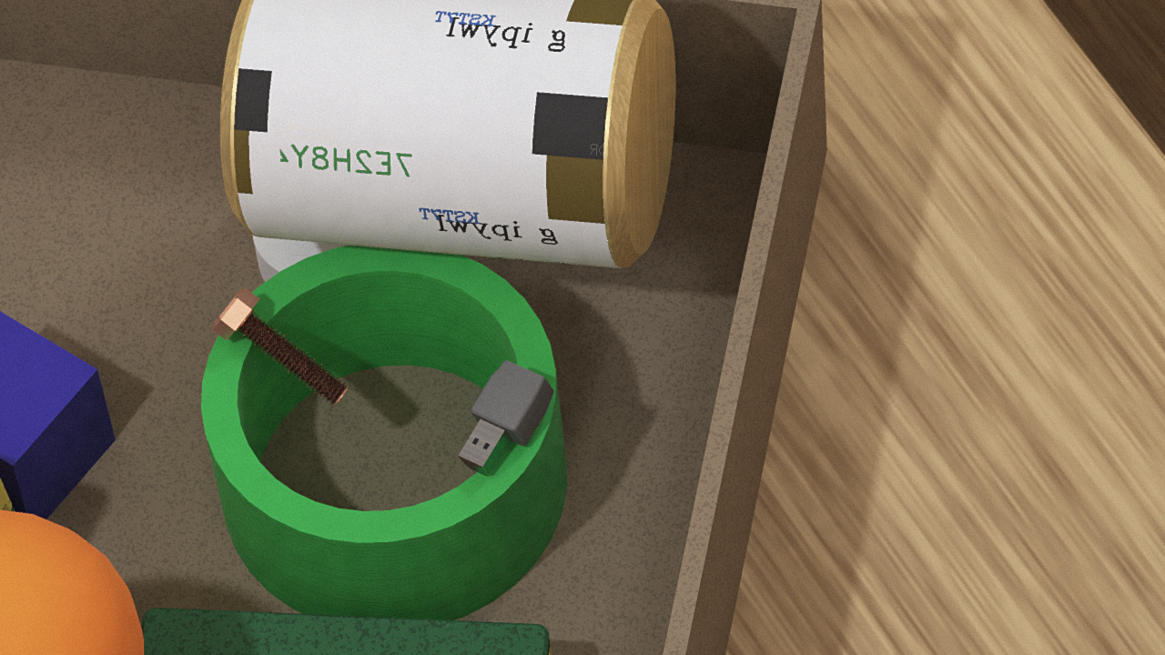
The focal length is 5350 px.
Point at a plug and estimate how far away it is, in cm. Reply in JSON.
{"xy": [505, 415], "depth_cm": 140.9}
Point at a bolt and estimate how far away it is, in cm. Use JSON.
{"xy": [276, 346], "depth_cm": 143.4}
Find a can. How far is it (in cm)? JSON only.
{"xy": [452, 125], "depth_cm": 140.2}
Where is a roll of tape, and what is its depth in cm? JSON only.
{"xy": [349, 336], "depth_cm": 147.5}
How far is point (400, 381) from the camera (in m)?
1.49
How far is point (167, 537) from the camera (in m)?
1.47
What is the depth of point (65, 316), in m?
1.51
